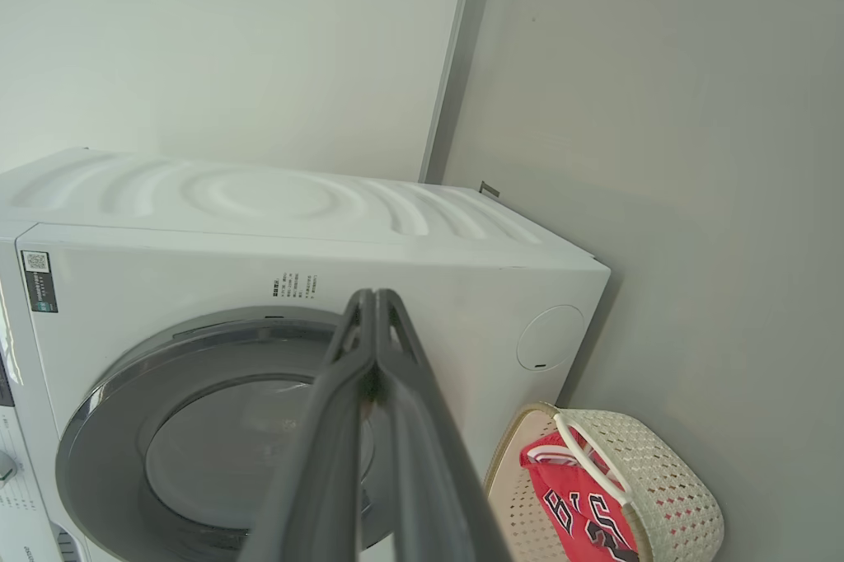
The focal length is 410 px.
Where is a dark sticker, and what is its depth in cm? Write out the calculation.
Pixel: (33, 258)
Edges: (34, 251), (45, 311)
Size in the image = √((45 - 34)² + (311 - 251)²) = 61 px
Real size ≈ 5.7 cm
Depth = focal length × real size / size in the image = 410 × 5.7 / 61 = 38.3 cm
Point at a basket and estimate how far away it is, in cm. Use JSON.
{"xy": [670, 509], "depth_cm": 37.1}
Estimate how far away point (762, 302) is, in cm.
37.9
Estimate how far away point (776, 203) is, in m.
0.372
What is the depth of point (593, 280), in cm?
47.6
